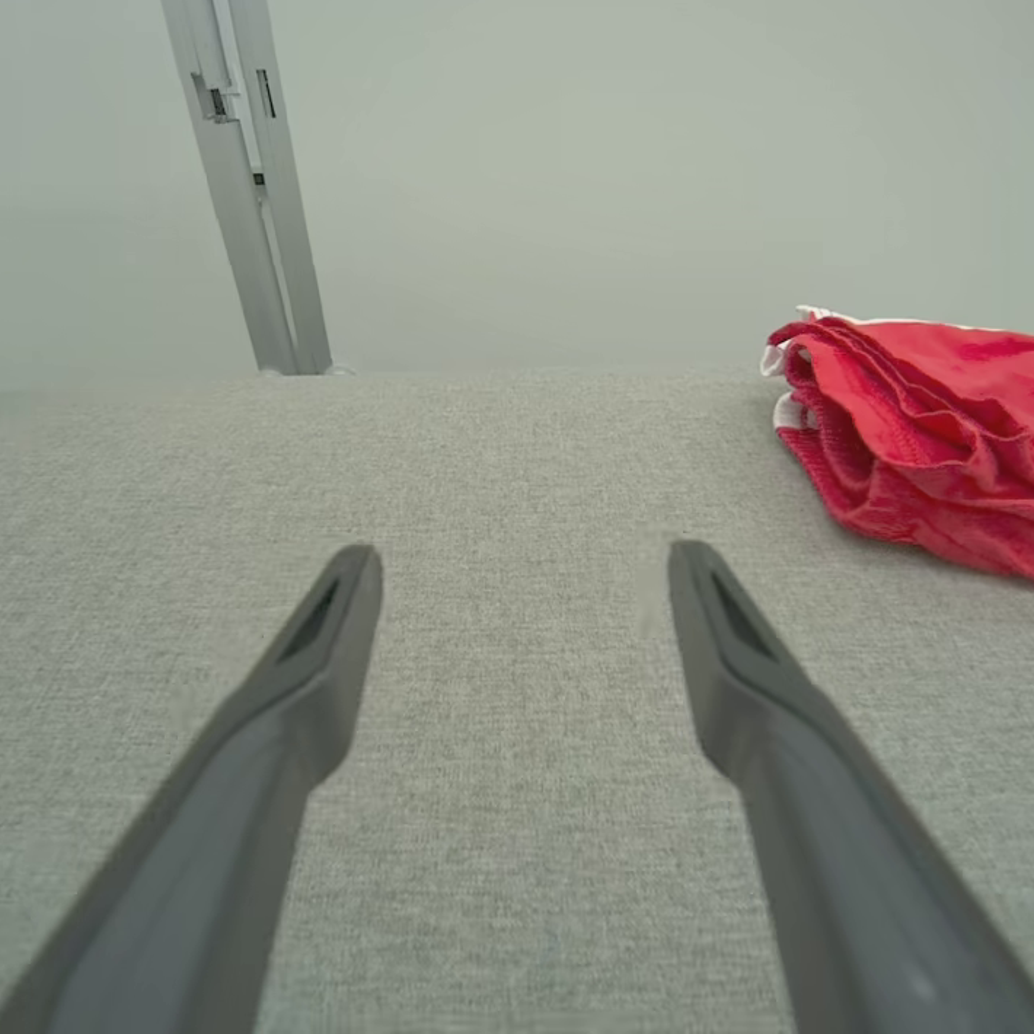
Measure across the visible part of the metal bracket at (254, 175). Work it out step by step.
True size ≈ 7.9 cm
Edge pixels: (208, 186), (294, 167)
Size in the image = √((294 - 208)² + (186 - 167)²) = 88 px
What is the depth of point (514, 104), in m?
0.591
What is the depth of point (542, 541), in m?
0.266
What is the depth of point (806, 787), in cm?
6.9
